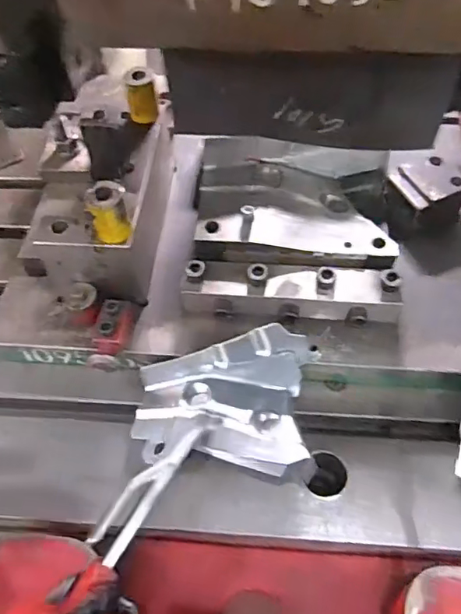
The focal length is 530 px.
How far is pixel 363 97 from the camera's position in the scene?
1.452ft

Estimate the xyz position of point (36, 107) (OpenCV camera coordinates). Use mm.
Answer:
(-181, -187, 500)

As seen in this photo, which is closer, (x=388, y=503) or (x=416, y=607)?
(x=416, y=607)

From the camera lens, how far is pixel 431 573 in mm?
493

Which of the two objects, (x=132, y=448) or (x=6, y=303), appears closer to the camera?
(x=132, y=448)

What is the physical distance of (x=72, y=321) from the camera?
64.1 cm

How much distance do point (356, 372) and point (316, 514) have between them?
0.162m

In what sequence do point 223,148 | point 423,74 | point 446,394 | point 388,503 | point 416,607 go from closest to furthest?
point 423,74, point 416,607, point 388,503, point 446,394, point 223,148

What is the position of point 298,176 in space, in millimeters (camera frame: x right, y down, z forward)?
(90, -172, 698)

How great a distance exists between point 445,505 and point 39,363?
49.5 centimetres

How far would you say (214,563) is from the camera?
57.5 centimetres

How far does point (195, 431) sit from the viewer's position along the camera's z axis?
0.534 metres

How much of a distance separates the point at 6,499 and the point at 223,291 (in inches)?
13.22

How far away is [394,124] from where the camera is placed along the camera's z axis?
1.490 ft

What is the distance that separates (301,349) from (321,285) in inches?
3.09

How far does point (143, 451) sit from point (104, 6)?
16.67 inches

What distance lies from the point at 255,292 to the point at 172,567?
324 millimetres

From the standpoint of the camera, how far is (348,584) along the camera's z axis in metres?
0.554

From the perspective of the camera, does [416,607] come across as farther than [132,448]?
No

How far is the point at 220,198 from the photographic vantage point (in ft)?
2.144

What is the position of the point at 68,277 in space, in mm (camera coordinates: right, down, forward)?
(-193, -35, 629)

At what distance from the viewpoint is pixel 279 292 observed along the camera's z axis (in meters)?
0.612

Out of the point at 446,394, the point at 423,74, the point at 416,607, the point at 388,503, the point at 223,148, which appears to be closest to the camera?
the point at 423,74
